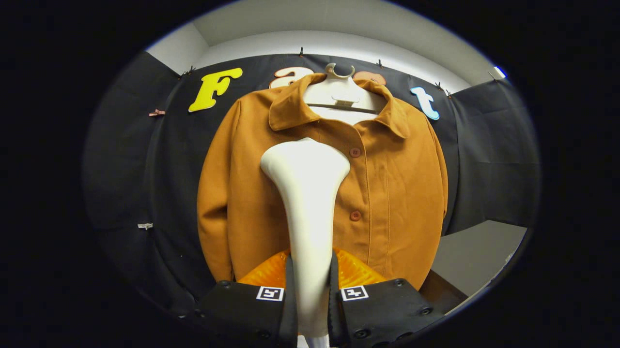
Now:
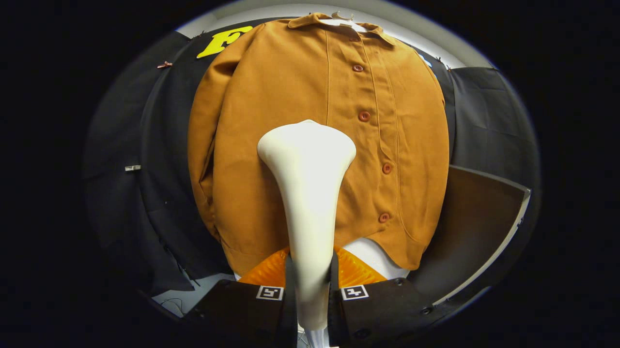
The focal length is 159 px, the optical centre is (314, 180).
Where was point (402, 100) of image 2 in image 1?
[398, 236]
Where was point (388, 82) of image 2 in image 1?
[388, 221]
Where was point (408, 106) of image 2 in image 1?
[403, 240]
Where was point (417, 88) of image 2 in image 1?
[419, 211]
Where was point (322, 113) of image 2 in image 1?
hidden
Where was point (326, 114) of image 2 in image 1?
hidden
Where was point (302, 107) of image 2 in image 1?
hidden
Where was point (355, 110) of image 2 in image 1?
hidden
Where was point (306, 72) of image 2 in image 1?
hidden
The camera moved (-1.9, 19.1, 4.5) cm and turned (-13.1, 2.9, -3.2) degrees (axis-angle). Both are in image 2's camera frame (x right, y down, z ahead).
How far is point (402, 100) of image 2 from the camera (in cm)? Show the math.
In image 1: (398, 236)
Lens distortion: too large to triangulate
Depth by eye ≈ 17.9 cm
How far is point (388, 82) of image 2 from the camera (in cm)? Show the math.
In image 1: (388, 221)
Lens distortion: too large to triangulate
Depth by eye ≈ 17.2 cm
